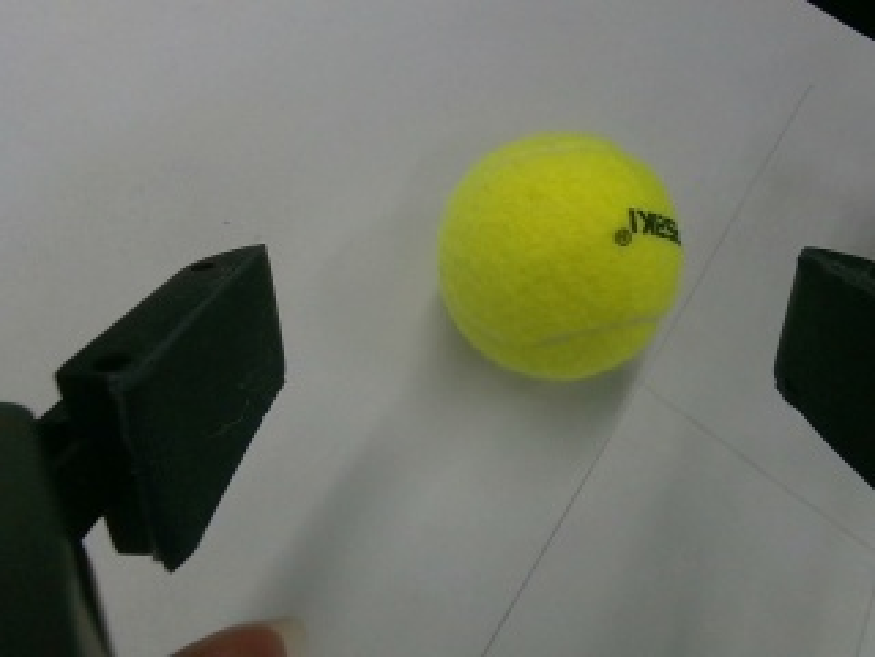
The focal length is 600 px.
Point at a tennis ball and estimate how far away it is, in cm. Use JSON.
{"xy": [561, 255], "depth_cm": 13.5}
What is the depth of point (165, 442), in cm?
6.9
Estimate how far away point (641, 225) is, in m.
0.139
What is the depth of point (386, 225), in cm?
19.7
